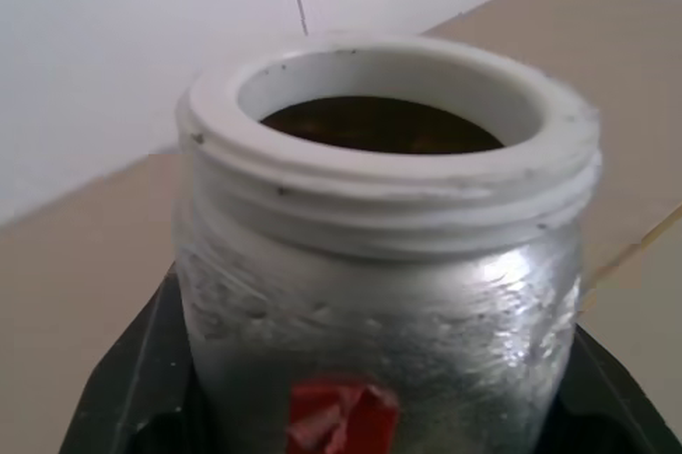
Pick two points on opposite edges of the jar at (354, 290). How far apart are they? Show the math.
Real size ≈ 4.2 cm
Edge pixels: (181, 285), (576, 297)
Apparent size = √((576 - 181)² + (297 - 285)²) = 395 px
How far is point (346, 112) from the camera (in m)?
0.070
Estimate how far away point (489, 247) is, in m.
0.052
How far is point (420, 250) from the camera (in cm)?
5.0
